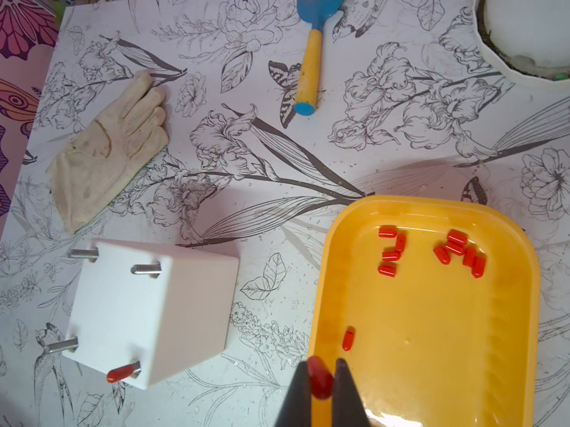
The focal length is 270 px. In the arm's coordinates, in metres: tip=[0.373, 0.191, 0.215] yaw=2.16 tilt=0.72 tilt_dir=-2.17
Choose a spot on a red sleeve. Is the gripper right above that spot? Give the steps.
Red sleeve: at (319, 384)
Where the gripper would land: (380, 313)
Gap right in the image ≈ 0.001 m
Gap up in the image ≈ 0.000 m
Image right, in the arm's axes = (cos(yaw), sin(yaw)) = (cos(2.16), sin(2.16)) = (-0.556, 0.831)
Image up, in the arm's axes = (-sin(yaw), cos(yaw)) = (-0.831, -0.556)
Move = gap right × image right + gap up × image up = 0.001 × (-0.556, 0.831) + 0.000 × (-0.831, -0.556) = (-0.001, 0.001) m
Goal = tip + move = (0.373, 0.191) + (-0.001, 0.001) = (0.372, 0.192) m
Distance to move = √((-0.001)² + 0.001²) = 0.001 m
Lined up (within 0.02 m)? 0.001 < 0.02, so yes
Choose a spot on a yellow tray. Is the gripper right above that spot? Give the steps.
Yellow tray: at (443, 362)
Where the gripper would land: (380, 313)
Gap right in the image ≈ 0.058 m
Gap up in the image ≈ -0.040 m
Image right, in the arm's axes = (cos(yaw), sin(yaw)) = (cos(2.16), sin(2.16)) = (-0.556, 0.831)
Image up, in the arm's axes = (-sin(yaw), cos(yaw)) = (-0.831, -0.556)
Move = gap right × image right + gap up × image up = 0.058 × (-0.556, 0.831) + (-0.040) × (-0.831, -0.556) = (0.001, 0.070) m
Goal = tip + move = (0.373, 0.191) + (0.001, 0.070) = (0.374, 0.261) m
Distance to move = √(0.001² + 0.070²) = 0.070 m
Lined up (within 0.02 m)? 0.070 ≥ 0.02, so no
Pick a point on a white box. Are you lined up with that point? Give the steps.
White box: at (157, 311)
Where the gripper would land: (380, 313)
Gap right in the image ≈ -0.178 m
Gap up in the image ≈ 0.005 m
Image right, in the arm's axes = (cos(yaw), sin(yaw)) = (cos(2.16), sin(2.16)) = (-0.556, 0.831)
Image up, in the arm's axes = (-sin(yaw), cos(yaw)) = (-0.831, -0.556)
Move = gap right × image right + gap up × image up = -0.178 × (-0.556, 0.831) + 0.005 × (-0.831, -0.556) = (0.095, -0.151) m
Goal = tip + move = (0.373, 0.191) + (0.095, -0.151) = (0.468, 0.040) m
Distance to move = √(0.095² + (-0.151)²) = 0.178 m
Lined up (within 0.02 m)? 0.178 ≥ 0.02, so no
